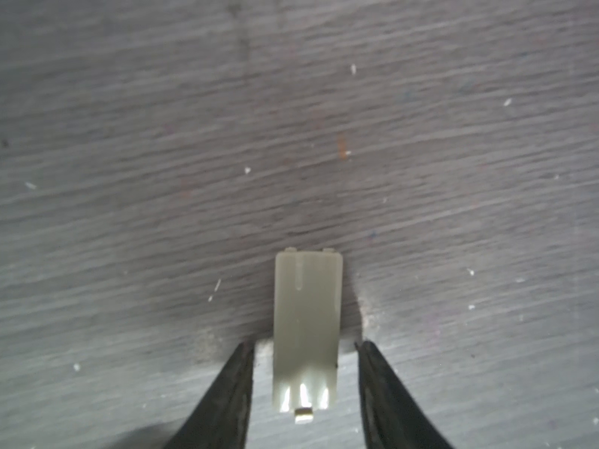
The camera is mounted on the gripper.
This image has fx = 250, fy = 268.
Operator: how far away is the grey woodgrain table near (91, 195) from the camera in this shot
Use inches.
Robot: 3.2 inches
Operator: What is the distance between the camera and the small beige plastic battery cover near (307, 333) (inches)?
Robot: 3.5 inches
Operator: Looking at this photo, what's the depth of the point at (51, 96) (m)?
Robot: 0.073 meters
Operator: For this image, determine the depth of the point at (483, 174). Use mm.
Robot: 87 millimeters
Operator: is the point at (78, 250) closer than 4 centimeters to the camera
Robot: no
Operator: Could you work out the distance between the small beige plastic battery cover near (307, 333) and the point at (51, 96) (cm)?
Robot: 10.3 centimeters
